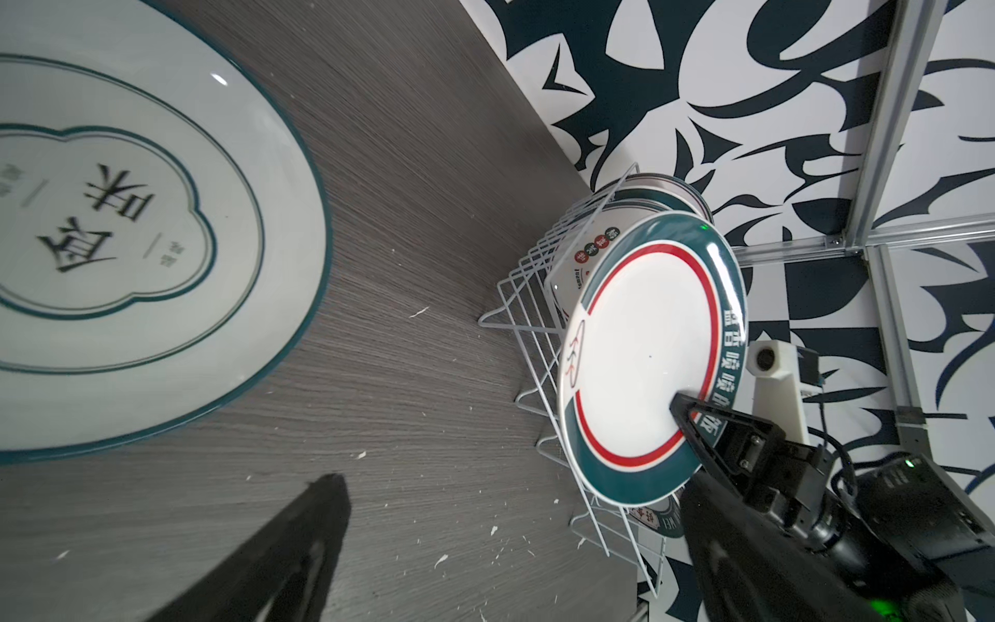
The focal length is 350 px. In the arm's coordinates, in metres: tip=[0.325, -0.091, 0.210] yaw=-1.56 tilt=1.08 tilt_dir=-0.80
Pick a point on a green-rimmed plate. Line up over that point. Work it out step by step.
Green-rimmed plate: at (654, 340)
Going straight down, the gripper lands at: (248, 428)
Offset right in the image ≈ 0.208 m
Offset up in the image ≈ 0.053 m
Image right, in the arm's axes = (cos(yaw), sin(yaw)) = (cos(-1.56), sin(-1.56)) = (0.011, -1.000)
Image up, in the arm's axes = (-sin(yaw), cos(yaw)) = (1.000, 0.011)
Move = offset right × image right + offset up × image up = 0.208 × (0.011, -1.000) + 0.053 × (1.000, 0.011) = (0.055, -0.207) m
Target = tip + move = (0.325, -0.091) + (0.055, -0.207) = (0.380, -0.298) m
Length of the move = √(0.055² + (-0.207)²) = 0.214 m
Lined up before the move (within 0.02 m)? 0.214 ≥ 0.02, so no
